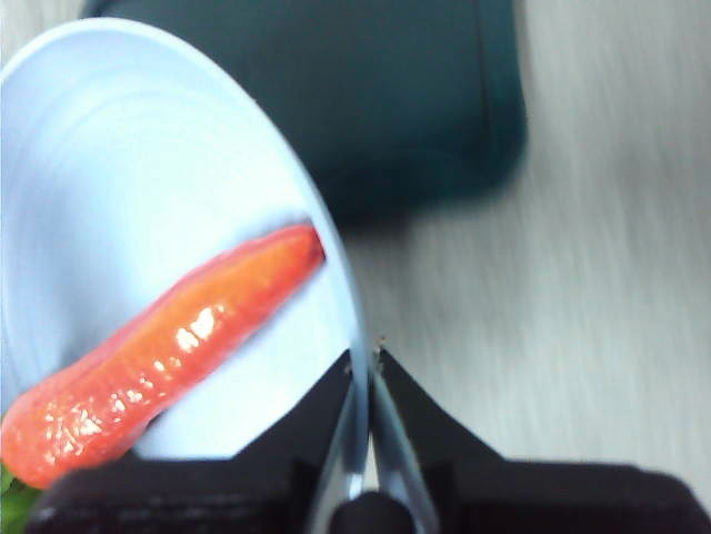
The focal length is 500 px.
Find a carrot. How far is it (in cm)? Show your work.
Position in the image: (82, 416)
Endpoints: (138, 317), (189, 388)
Span in pixels = sqrt((189 - 138)**2 + (388 - 317)**2) = 87 px
True span ~ 3.0 cm
Distance from the camera = focal length * true span / span in pixels = 500 * 3.0 / 87 = 17.2 cm
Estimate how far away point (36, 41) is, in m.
0.156
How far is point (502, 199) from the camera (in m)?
0.197
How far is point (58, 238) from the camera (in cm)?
20.0
